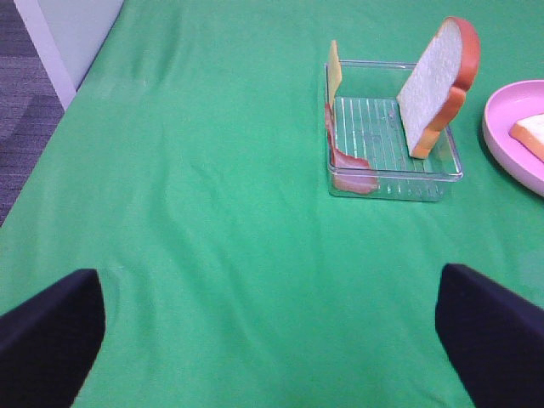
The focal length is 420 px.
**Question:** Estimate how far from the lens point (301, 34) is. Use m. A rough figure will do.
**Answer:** 0.67 metres

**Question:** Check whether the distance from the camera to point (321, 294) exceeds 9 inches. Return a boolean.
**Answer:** true

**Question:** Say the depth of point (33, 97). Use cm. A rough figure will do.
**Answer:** 177 centimetres

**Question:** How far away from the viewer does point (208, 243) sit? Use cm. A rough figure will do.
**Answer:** 42 centimetres

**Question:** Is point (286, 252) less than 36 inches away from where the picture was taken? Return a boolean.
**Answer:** true

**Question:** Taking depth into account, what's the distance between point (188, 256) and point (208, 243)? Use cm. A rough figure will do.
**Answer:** 2 centimetres

